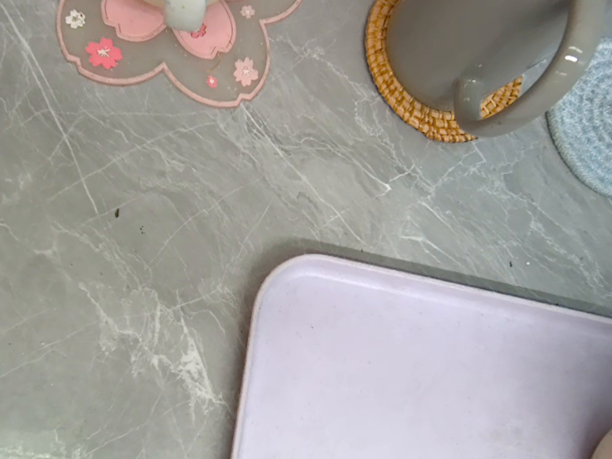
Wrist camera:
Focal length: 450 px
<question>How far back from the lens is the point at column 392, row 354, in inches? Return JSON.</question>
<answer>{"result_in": 10.3}</answer>
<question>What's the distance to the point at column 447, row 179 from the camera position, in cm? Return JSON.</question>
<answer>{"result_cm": 30.3}</answer>
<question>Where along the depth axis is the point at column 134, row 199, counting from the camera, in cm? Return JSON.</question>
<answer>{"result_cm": 23.2}</answer>
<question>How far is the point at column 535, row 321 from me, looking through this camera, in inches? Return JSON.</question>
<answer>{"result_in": 11.7}</answer>
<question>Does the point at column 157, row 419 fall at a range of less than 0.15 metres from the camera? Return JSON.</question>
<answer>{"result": false}</answer>
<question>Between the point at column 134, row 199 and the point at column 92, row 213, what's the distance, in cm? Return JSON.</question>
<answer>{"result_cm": 2.3}</answer>
